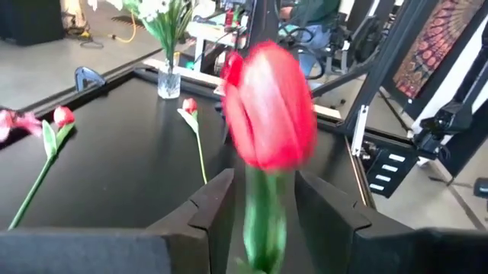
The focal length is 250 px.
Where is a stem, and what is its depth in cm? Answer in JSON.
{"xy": [26, 202], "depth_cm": 37.0}
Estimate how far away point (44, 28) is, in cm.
298.3
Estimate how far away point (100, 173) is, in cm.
44.6
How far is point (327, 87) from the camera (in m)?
0.728
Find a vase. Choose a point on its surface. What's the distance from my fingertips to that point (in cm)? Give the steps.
Where the fingertips would meet: at (268, 182), depth ≈ 11.0 cm
Vase: at (168, 78), depth ≈ 70.3 cm
Ahead = object depth - fingertip depth = 70.3 - 11.0 = 59.3 cm
Right of the fingertips ≈ -22.9 cm
Down from the fingertips ≈ -19.1 cm
Straight-line distance = √(ahead² + right² + down²) = √(59.3² + (-22.9)² + (-19.1)²) = 66.4 cm
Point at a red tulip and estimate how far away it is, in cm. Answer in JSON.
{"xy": [63, 114], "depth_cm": 52.1}
